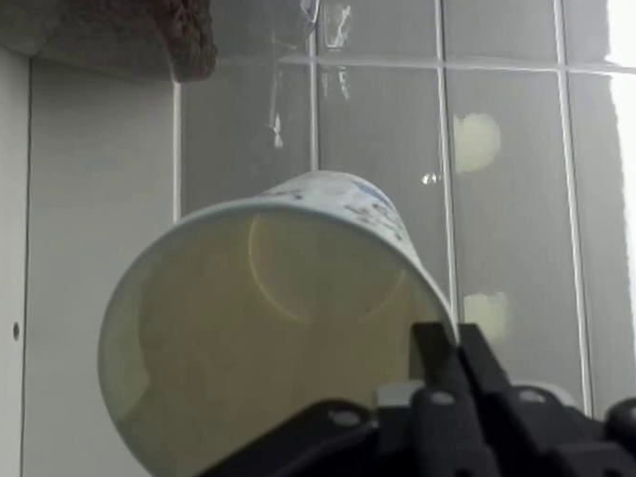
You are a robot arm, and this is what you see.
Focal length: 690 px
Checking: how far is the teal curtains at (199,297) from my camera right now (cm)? can't see any teal curtains
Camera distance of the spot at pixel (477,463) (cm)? ~9.8 centimetres
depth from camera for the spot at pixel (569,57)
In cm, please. ~55.7 centimetres
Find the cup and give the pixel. (264,334)
